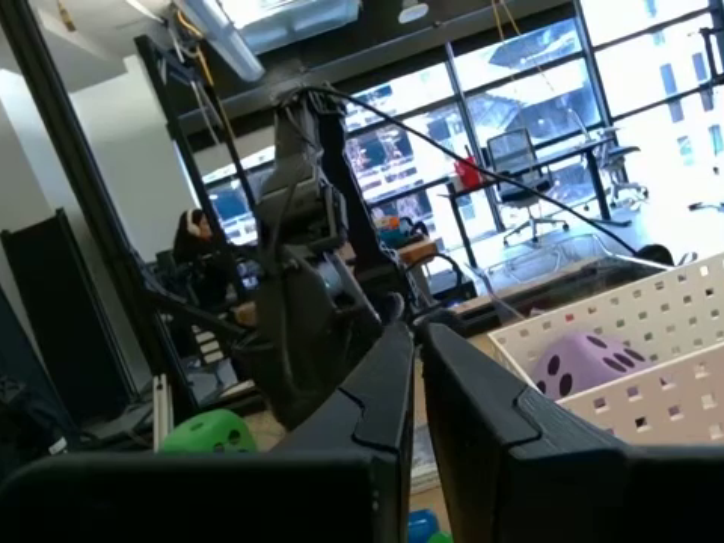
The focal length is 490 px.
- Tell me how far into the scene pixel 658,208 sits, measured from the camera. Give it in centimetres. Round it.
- 402 cm
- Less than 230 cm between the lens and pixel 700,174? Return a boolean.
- False
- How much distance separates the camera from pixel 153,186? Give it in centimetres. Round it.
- 354 cm
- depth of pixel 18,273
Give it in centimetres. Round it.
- 319 cm
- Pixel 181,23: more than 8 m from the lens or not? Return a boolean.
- False
